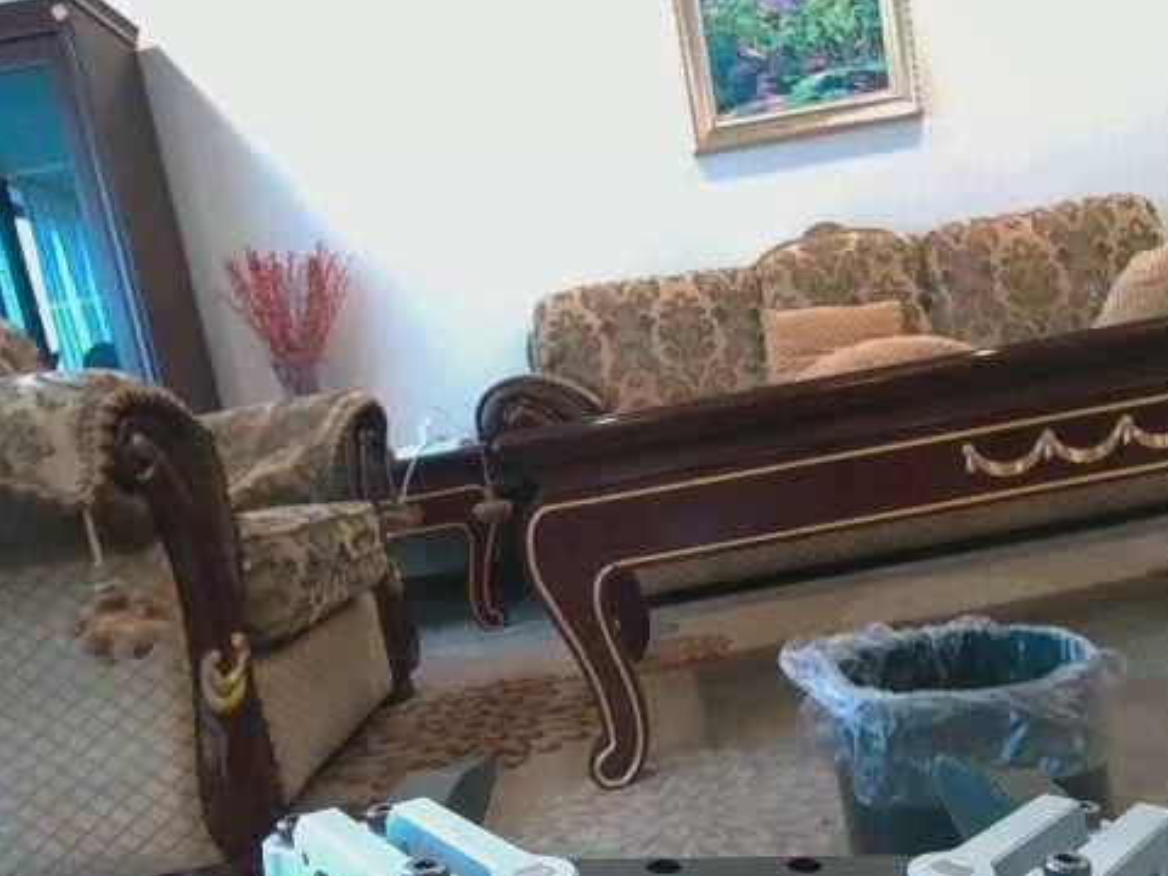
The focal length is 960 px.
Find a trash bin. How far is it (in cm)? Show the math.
Pixel: (889, 726)
Edge pixels: (829, 752), (1104, 697)
Size in pixels = √((1104 − 829)² + (752 − 697)²) = 280 px
True size ≈ 20.7 cm
Distance from the camera = focal length × true size ÷ size in pixels = 960 × 20.7 ÷ 280 = 71.0 cm
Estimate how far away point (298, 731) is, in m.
1.469
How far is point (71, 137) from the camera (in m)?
2.878
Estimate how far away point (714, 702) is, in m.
1.683
